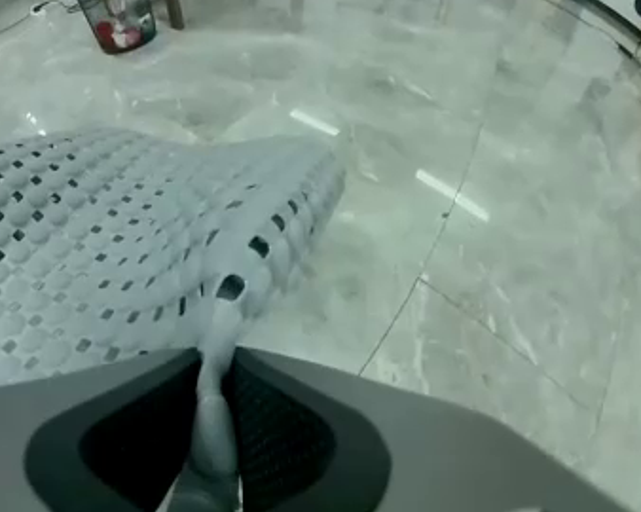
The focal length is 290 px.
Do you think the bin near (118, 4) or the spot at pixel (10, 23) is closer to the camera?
bin near (118, 4)
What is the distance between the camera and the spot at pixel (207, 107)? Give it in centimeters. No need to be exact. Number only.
48
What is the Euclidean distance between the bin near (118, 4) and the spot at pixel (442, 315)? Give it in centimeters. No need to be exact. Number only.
98
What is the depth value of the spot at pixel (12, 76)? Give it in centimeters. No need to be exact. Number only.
45
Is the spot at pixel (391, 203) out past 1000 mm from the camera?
nope
